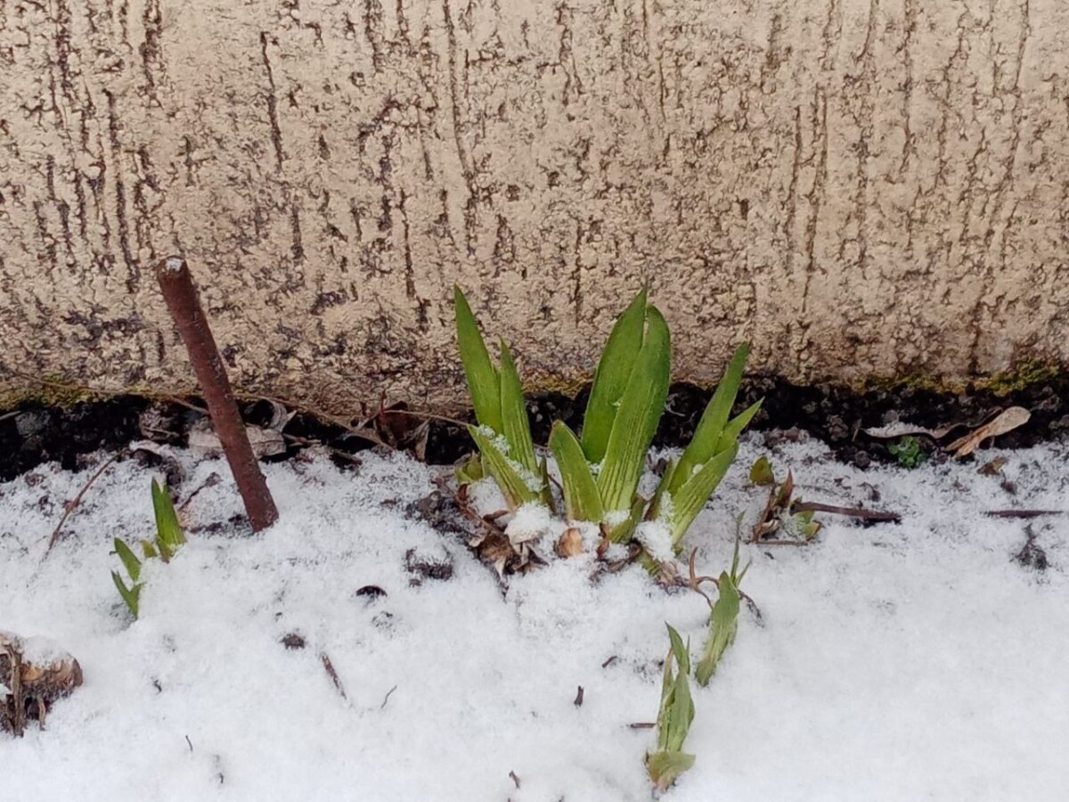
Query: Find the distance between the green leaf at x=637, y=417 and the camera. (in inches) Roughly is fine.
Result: 34in from the camera.
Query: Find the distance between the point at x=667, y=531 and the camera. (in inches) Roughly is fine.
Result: 35in from the camera.
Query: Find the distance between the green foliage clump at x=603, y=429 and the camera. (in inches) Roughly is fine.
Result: 35in from the camera.
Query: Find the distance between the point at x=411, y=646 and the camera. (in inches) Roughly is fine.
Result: 34in from the camera.
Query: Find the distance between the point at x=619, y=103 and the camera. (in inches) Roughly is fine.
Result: 35in from the camera.
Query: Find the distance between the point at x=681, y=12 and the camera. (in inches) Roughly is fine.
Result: 34in from the camera.
